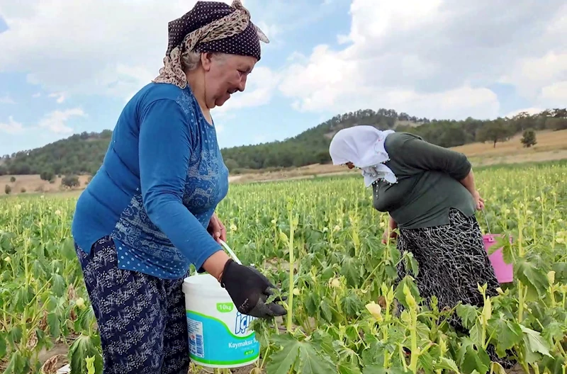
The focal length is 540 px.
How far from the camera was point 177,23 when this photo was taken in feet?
5.54

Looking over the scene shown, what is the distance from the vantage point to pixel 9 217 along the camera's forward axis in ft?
26.2

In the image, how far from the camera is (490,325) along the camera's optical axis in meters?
1.86

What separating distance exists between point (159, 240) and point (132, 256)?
3.9 inches

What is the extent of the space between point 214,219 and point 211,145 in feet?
1.60

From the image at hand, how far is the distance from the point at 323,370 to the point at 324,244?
277cm

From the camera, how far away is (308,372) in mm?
1198

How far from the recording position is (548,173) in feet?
45.1

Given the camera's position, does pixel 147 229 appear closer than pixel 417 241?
Yes

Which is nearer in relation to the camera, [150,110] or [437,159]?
[150,110]

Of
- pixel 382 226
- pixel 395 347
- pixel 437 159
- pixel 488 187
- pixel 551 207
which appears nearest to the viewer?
pixel 395 347

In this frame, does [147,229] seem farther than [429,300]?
No

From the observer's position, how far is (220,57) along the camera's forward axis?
161 centimetres

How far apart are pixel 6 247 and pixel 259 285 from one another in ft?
11.3

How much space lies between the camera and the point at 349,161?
308cm

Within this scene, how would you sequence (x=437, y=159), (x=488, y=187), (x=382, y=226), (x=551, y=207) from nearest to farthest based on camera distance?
(x=437, y=159) < (x=382, y=226) < (x=551, y=207) < (x=488, y=187)

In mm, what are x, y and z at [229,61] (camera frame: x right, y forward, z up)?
(-162, 1612, 376)

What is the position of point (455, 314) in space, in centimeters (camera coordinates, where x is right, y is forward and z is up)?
(99, 312, -74)

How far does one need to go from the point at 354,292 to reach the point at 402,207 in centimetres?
64

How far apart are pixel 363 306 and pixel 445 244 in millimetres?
756

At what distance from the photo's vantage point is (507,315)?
7.16ft

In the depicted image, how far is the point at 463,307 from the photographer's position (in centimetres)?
199

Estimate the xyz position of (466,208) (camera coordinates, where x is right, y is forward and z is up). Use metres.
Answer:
(1.01, 2.99, -0.12)
